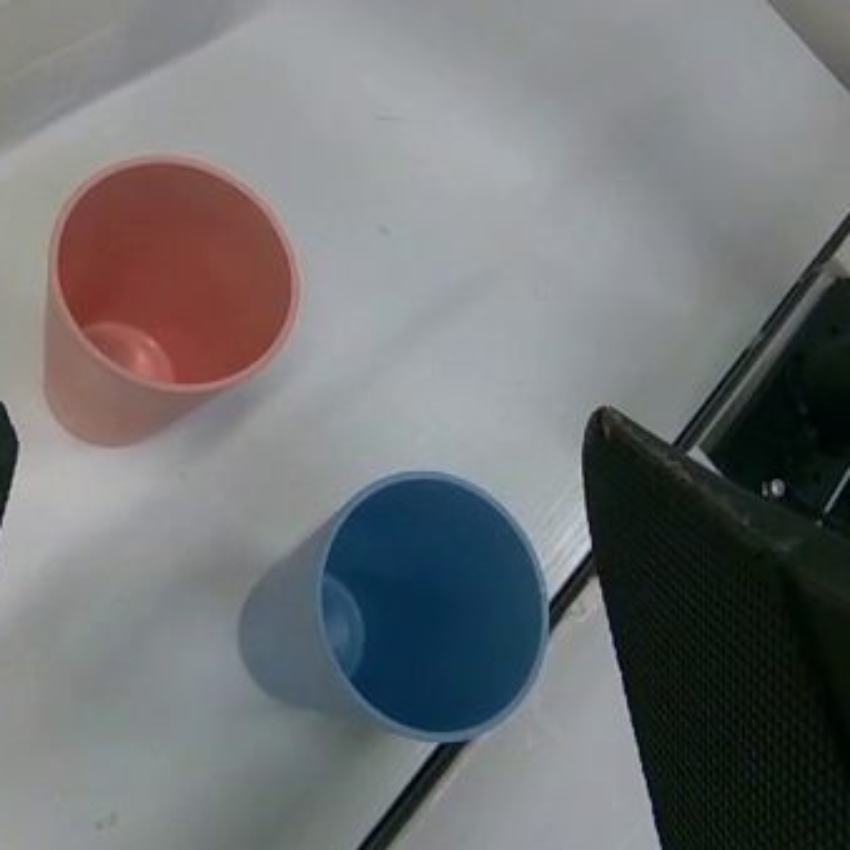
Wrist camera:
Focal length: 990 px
> If this photo were flipped top-to-bottom, which side of the blue cup @ x=399, y=620 would the pink cup @ x=171, y=269 be on: left or right?
A) left
B) right
A
> Drawing a vertical line through the pink cup @ x=171, y=269, how many of the blue cup @ x=399, y=620 and the pink cup @ x=171, y=269 lie strictly to its right in the picture: none or one?
A) one
B) none
A
